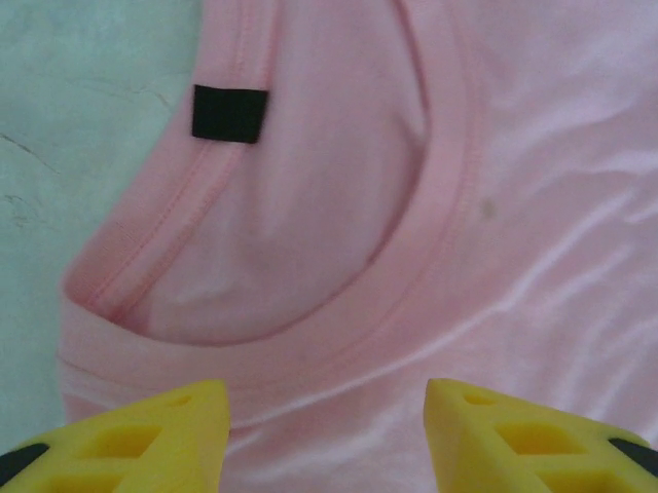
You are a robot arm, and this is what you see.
Q1. Can you tell how far the black tag at <229, 113> is from the camera? (Unit: mm)
A1. Close to 123 millimetres.

Q2. need distance the collar at <452, 205> to the black tag at <229, 113>
(Unit: mm)
A2. That's roughly 80 millimetres.

Q3. distance point <613, 231> and point <111, 384>
(Unit: mm)
A3. Best guess: 184 millimetres.

Q4. Given the collar at <452, 205> and point <175, 399>, return the one farther from the camera.
A4. That would be the collar at <452, 205>.

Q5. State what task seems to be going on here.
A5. Handling or folding a shirt

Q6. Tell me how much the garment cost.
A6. I can't tell what the garment cost from the photo.

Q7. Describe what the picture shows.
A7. A pink shirt with a round neckline and a small black tag lies on a pale greenish surface, with two yellow gripper fingers at the bottom of the view.

